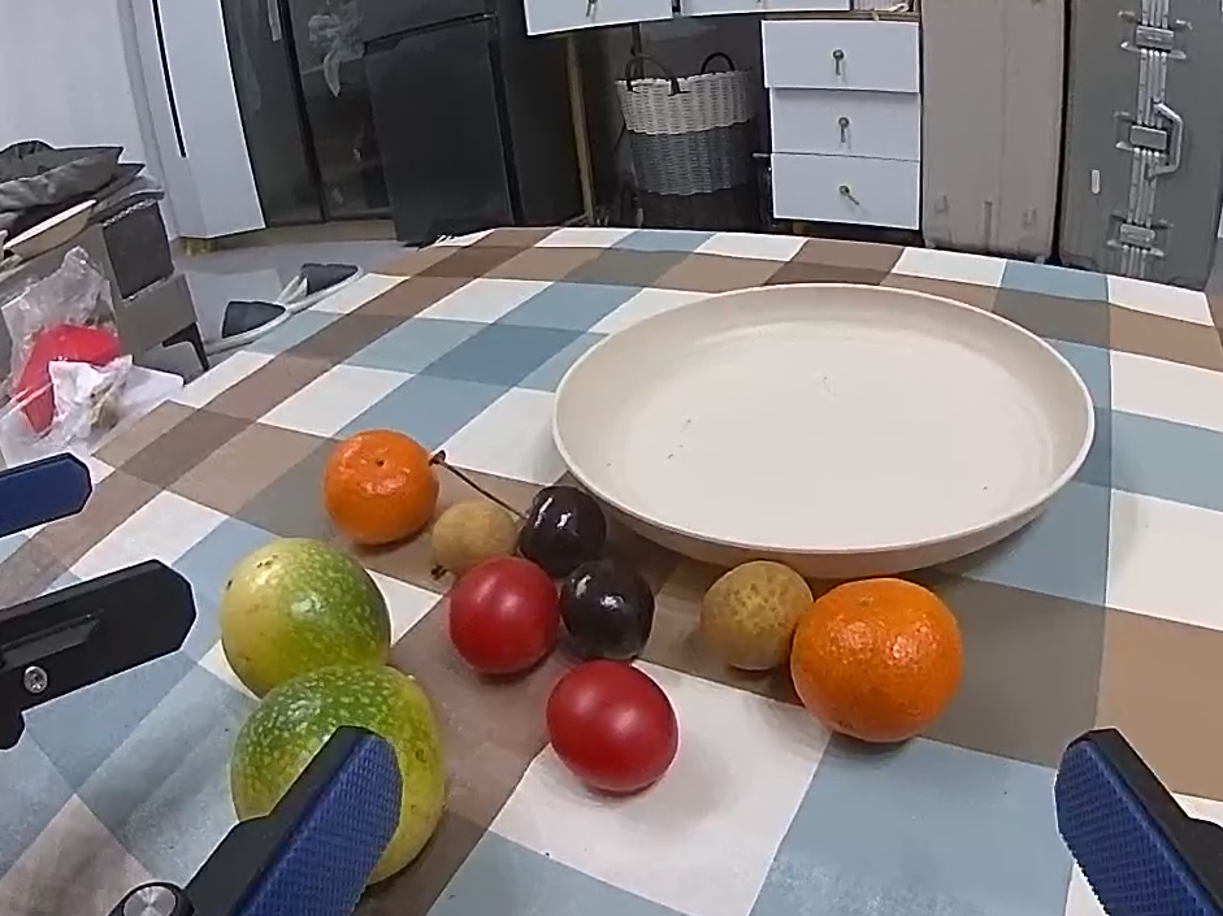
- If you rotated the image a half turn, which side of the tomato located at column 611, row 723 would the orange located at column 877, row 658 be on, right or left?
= left
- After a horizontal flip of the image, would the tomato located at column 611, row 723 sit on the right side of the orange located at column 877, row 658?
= yes
